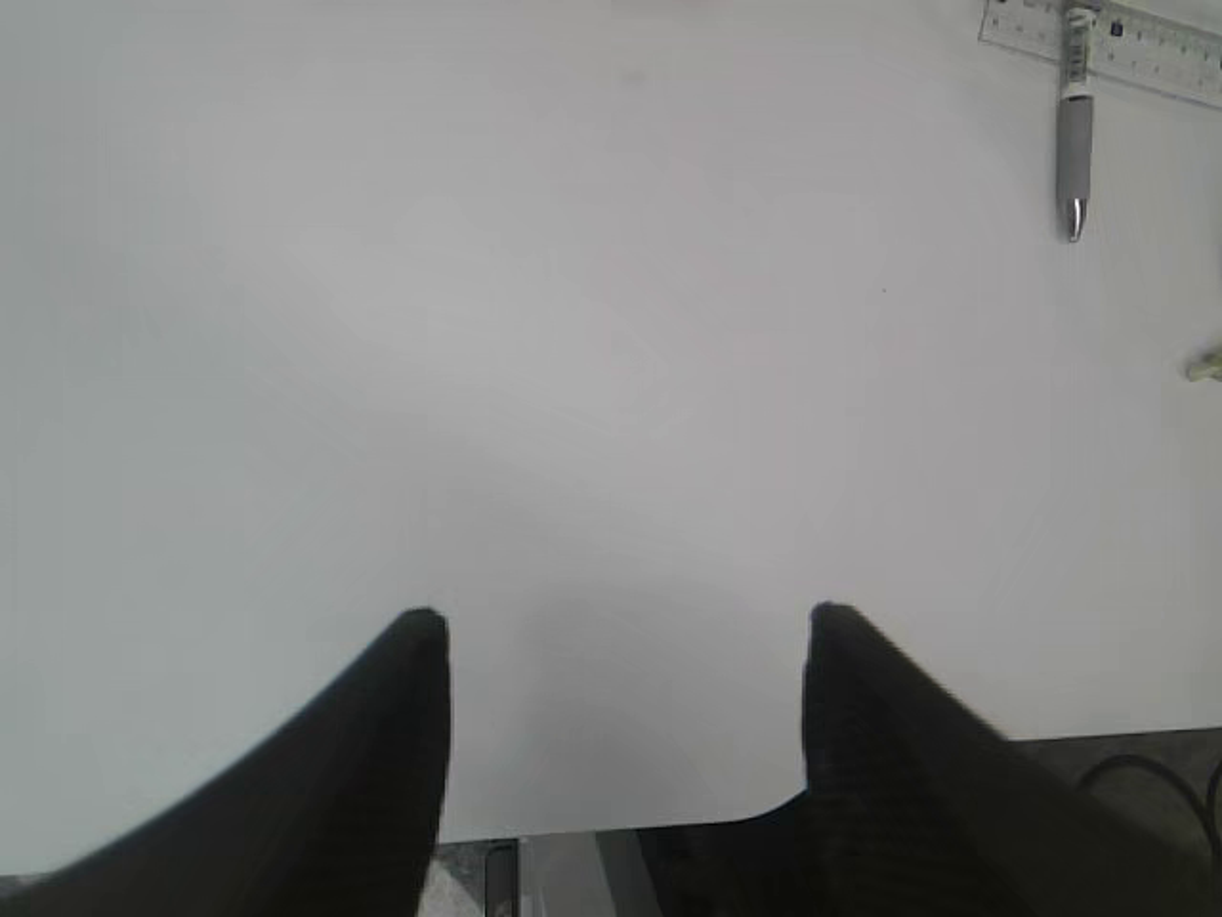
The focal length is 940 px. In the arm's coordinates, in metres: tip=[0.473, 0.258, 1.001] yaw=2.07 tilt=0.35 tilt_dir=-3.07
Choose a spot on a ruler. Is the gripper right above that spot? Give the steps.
Ruler: pixel (1148, 52)
Spot straight below the gripper: (527, 482)
Offset right in the picture: about 0.246 m
Offset up in the picture: about 0.170 m
Picture right, in the arm's axes = (cos(yaw), sin(yaw)) = (cos(2.07), sin(2.07)) = (-0.479, 0.878)
Picture up, in the arm's axes = (-sin(yaw), cos(yaw)) = (-0.878, -0.479)
Move = offset right * picture right + offset up * picture up = 0.246 * (-0.479, 0.878) + 0.170 * (-0.878, -0.479) = (-0.267, 0.135) m
New position = tip + move = (0.473, 0.258) + (-0.267, 0.135) = (0.206, 0.393) m
Length of the move = sqrt((-0.267)^2 + 0.135^2) = 0.299 m
Lined up (within 0.02 m)? 0.299 >= 0.02, so no
